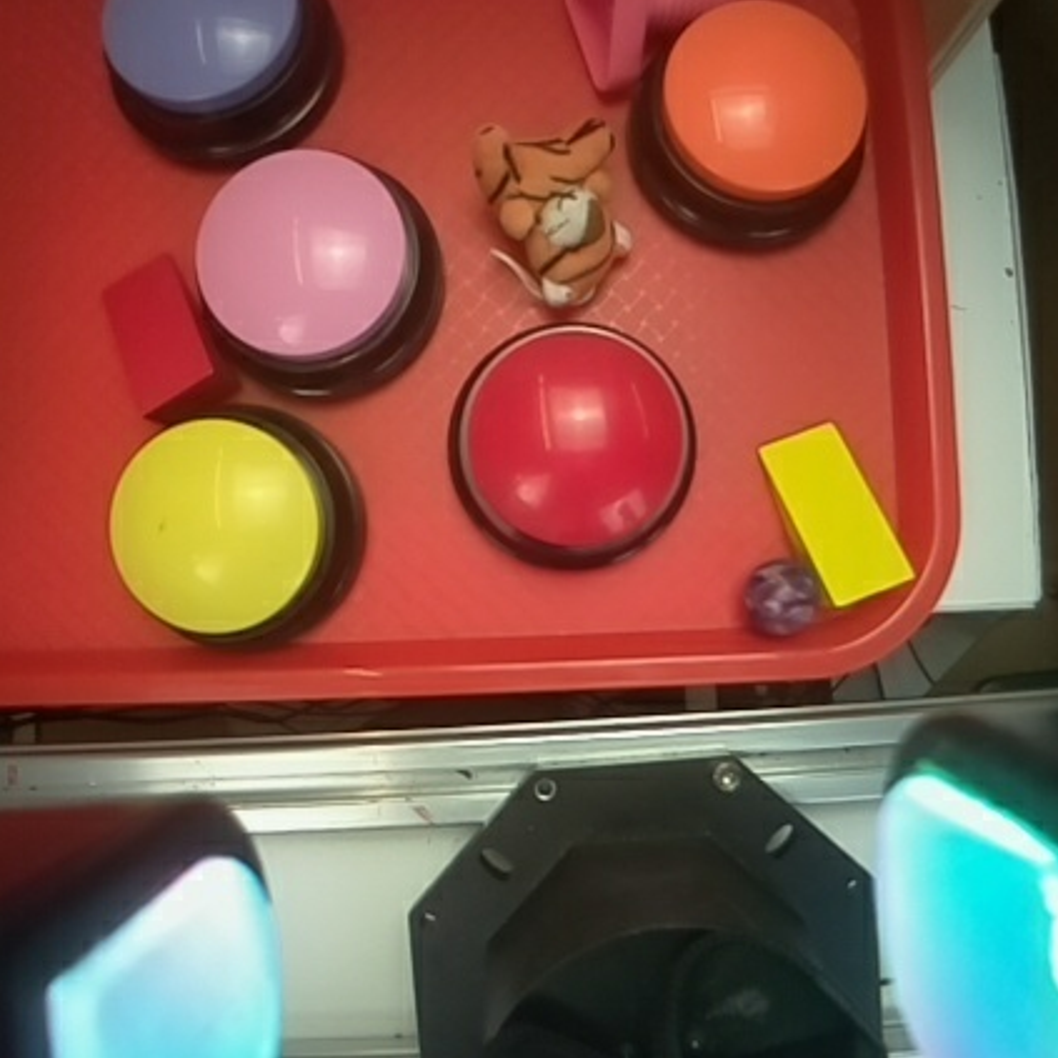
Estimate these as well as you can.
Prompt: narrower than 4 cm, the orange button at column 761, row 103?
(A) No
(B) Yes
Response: A

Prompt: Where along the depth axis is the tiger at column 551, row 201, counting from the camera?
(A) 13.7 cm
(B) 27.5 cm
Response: B

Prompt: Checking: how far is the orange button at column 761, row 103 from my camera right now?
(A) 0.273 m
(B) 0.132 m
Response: A

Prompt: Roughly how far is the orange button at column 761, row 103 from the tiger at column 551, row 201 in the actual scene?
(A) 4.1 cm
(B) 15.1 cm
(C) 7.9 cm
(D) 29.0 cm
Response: C

